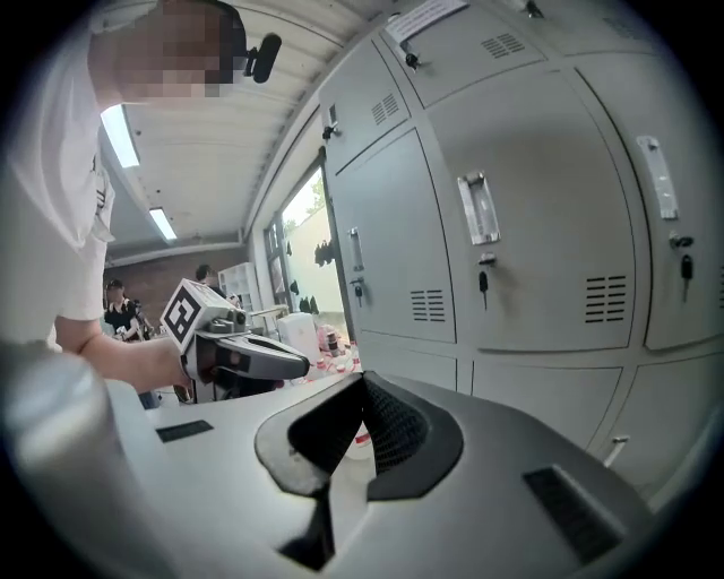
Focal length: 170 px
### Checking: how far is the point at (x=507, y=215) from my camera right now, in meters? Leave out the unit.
0.188

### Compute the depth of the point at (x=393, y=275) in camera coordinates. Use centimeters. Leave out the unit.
36.1

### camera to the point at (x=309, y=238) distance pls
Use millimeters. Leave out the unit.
2048

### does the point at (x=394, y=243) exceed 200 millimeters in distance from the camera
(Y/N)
Y

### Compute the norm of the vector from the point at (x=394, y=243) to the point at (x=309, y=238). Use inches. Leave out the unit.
76.0

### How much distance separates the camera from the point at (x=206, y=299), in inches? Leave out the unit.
6.9

